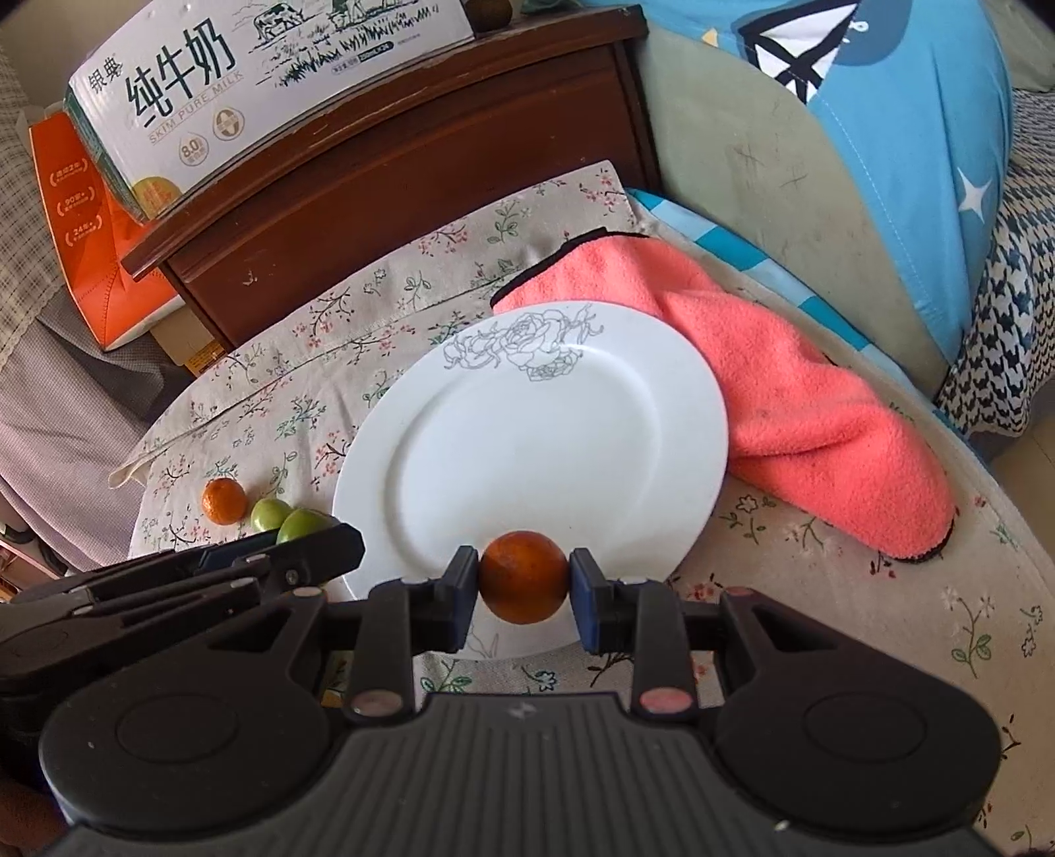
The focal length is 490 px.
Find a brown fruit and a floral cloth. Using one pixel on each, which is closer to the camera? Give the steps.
Brown fruit: at (521, 566), depth: about 13.0 cm
Floral cloth: at (272, 418), depth: about 35.8 cm
Comparison: 13.0 < 35.8
Closer to the camera: brown fruit
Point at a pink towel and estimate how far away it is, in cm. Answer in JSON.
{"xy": [811, 436], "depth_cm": 17.3}
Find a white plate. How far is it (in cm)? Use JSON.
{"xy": [573, 420], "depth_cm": 24.2}
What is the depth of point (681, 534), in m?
0.175
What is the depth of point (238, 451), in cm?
34.7
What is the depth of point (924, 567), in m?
0.148
